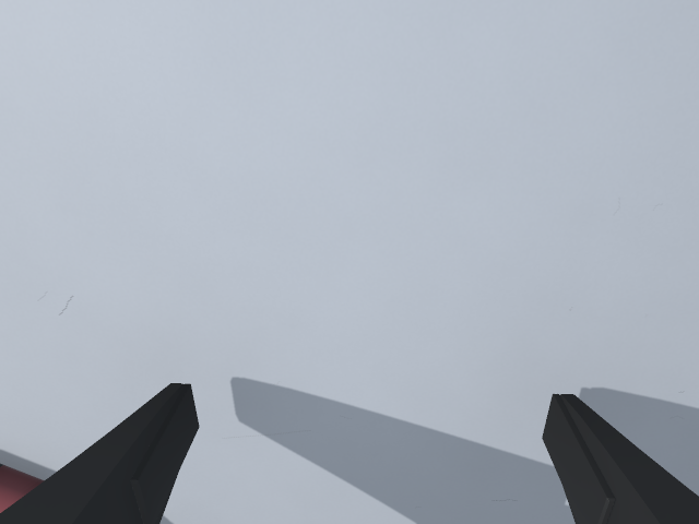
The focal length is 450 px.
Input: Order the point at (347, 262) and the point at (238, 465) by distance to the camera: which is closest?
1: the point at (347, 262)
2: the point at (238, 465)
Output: 1
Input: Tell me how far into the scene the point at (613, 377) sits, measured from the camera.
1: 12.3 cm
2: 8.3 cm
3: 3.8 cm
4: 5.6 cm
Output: 1
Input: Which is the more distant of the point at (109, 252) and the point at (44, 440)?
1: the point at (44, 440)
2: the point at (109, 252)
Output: 1
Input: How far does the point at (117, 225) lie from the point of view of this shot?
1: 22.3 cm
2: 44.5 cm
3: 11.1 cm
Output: 3
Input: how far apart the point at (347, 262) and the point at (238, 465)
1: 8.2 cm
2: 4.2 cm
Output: 1
